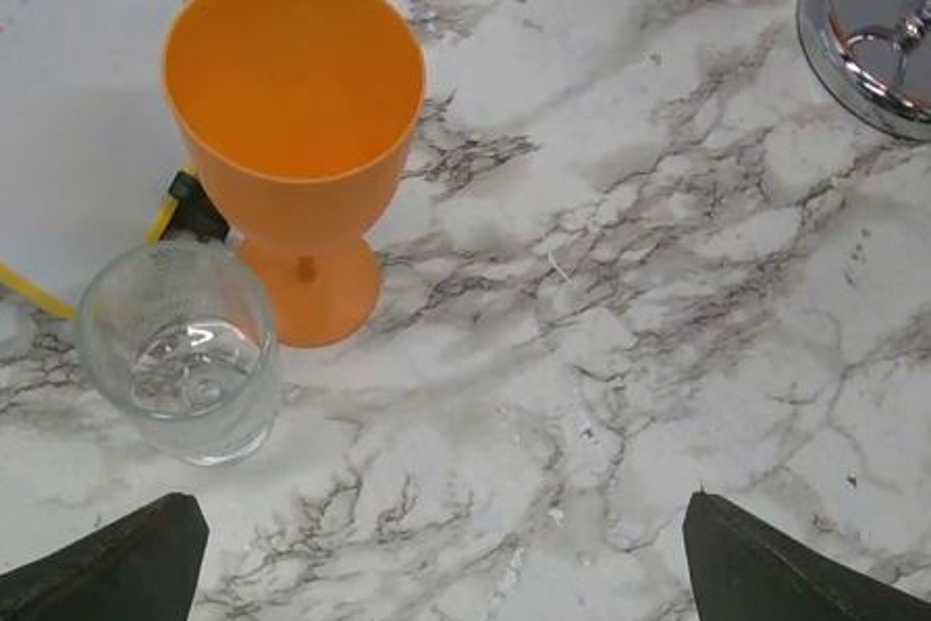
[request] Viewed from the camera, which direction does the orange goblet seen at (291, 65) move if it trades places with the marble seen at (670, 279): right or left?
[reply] right
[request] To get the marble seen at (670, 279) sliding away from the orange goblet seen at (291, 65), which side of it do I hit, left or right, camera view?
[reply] left
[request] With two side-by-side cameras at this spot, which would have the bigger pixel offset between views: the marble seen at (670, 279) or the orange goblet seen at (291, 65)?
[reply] the orange goblet
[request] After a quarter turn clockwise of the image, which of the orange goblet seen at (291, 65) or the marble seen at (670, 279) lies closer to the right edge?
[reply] the orange goblet
